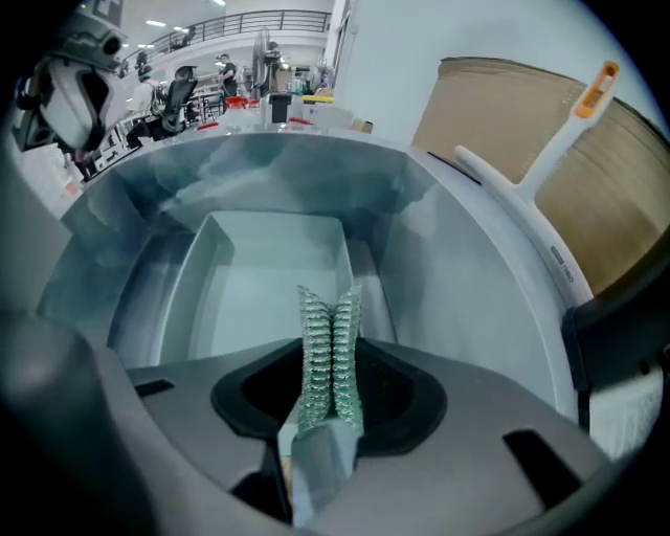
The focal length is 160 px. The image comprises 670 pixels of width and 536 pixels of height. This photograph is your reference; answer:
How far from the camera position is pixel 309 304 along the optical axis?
102 mm

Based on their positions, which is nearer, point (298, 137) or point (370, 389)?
point (370, 389)

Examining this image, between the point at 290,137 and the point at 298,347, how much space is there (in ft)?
0.532

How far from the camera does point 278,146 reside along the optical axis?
117 mm

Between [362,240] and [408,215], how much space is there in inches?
3.77

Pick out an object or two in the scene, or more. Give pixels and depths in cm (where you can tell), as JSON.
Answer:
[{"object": "large steel sink", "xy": [461, 303], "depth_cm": 8.5}, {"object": "rectangular steel pan", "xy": [266, 276], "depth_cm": 17.0}, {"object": "folded green mesh scrubber", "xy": [330, 352]}]

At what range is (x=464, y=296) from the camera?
0.273 ft

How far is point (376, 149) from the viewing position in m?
0.129

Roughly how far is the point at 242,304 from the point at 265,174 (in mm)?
133

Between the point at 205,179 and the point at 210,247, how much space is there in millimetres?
79

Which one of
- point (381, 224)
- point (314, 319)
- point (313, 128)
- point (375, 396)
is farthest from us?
point (381, 224)

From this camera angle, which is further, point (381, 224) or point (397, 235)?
point (381, 224)

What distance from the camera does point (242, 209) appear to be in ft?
0.537

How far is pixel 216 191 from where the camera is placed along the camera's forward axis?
0.138 m

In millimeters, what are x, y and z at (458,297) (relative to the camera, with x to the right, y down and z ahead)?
(82, 24, 88)

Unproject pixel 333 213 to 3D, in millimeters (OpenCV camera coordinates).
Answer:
(-1, -60, 186)

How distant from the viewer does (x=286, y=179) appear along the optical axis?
5.68 inches

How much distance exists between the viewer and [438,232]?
0.349ft
